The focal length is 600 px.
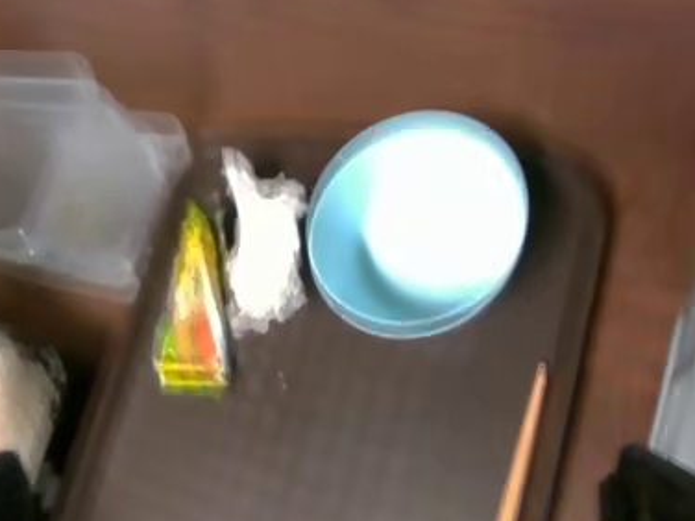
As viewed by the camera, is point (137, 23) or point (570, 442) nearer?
point (570, 442)

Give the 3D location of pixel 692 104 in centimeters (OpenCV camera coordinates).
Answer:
(18.6, -8.5, 34.0)

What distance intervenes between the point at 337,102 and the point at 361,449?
237 mm

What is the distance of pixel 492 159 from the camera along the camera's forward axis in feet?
1.052

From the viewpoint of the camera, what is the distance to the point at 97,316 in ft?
1.474

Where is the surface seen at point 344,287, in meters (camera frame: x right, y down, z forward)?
(-0.002, 0.015, 0.343)

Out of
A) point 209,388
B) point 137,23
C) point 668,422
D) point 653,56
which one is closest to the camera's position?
point 668,422

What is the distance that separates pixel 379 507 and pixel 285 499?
0.059 meters

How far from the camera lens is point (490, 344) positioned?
336 mm

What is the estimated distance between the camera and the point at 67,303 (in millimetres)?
465

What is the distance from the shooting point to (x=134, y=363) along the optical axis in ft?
1.384

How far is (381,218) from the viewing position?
373mm

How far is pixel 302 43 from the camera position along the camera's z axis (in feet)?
1.510

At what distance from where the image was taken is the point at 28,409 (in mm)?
447

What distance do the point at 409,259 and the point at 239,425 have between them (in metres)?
0.150

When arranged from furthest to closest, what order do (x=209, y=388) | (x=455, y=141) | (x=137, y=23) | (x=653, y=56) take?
(x=137, y=23) → (x=209, y=388) → (x=653, y=56) → (x=455, y=141)

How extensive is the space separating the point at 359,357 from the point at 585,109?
0.196 meters

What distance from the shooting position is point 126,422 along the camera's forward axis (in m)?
0.410

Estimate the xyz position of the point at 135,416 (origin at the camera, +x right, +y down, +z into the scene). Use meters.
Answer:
(-0.149, 0.110, 0.408)

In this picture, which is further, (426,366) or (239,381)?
(239,381)

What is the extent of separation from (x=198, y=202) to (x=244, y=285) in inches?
3.58

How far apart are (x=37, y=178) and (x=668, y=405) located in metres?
0.512
